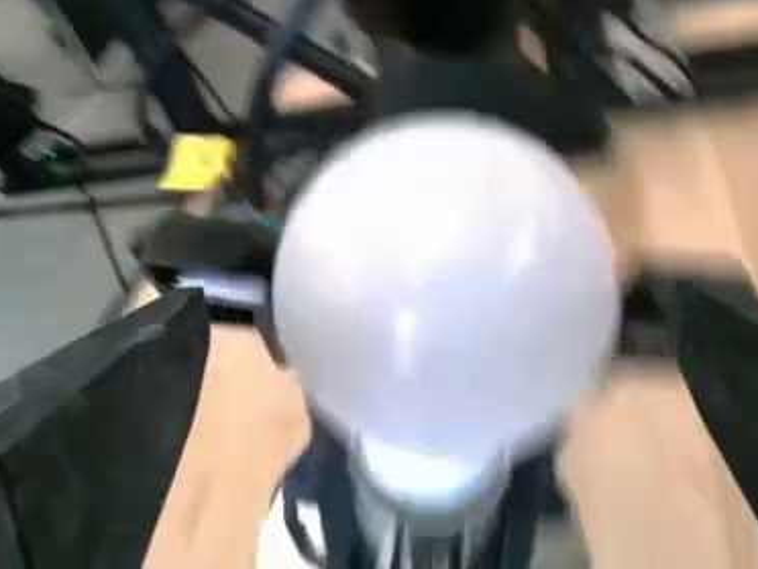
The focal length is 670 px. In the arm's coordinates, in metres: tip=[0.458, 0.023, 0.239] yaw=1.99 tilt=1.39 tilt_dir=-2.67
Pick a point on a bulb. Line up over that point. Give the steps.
Bulb: at (443, 294)
Going straight down, the gripper lands at: (448, 318)
Error right in the image: about 0.001 m
Error up in the image: about -0.004 m
Image right, in the arm's axes = (cos(yaw), sin(yaw)) = (cos(1.99), sin(1.99)) = (-0.407, 0.913)
Image up, in the arm's axes = (-sin(yaw), cos(yaw)) = (-0.913, -0.407)
Move = error right * image right + error up * image up = 0.001 * (-0.407, 0.913) + (-0.004) * (-0.913, -0.407) = (0.003, 0.003) m
New position = tip + move = (0.458, 0.023) + (0.003, 0.003) = (0.461, 0.026) m
Length of the move = sqrt(0.003^2 + 0.003^2) = 0.004 m
Lined up to begin with (within 0.02 m)? 0.004 < 0.02, so yes
